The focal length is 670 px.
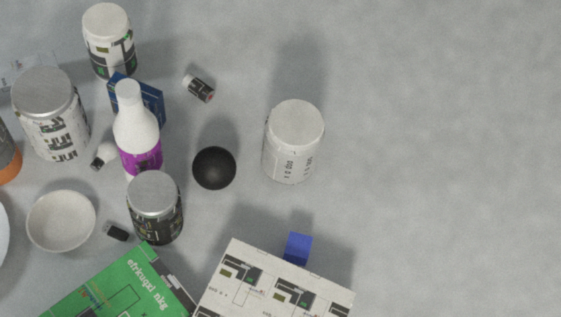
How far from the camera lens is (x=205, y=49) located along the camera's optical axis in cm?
113.3

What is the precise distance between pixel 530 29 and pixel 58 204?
0.87m

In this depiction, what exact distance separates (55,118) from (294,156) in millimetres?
332

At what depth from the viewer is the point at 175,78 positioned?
3.614ft

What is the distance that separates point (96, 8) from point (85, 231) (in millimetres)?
333

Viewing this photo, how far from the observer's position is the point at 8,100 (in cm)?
105.1

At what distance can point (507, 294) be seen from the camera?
3.215ft

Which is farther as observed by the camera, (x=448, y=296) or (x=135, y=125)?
(x=448, y=296)

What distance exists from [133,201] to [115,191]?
5.65 inches

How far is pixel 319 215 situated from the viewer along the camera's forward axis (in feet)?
3.32

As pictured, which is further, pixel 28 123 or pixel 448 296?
pixel 448 296

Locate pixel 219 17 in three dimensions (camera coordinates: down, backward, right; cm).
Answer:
(-24.7, -116.7, -10.7)

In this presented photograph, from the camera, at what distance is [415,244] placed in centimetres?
100.3

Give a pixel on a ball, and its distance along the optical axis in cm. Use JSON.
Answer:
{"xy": [214, 168], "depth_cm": 96.2}

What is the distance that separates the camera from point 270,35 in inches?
45.61

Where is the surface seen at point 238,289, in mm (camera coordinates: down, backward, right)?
(175, -889, -56)

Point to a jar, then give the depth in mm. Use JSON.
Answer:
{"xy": [292, 141], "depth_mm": 924}

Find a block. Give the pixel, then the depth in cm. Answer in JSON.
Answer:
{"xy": [298, 248], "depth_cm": 94.8}

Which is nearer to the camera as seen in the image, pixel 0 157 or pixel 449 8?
pixel 0 157

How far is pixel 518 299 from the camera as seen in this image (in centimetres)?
97.8
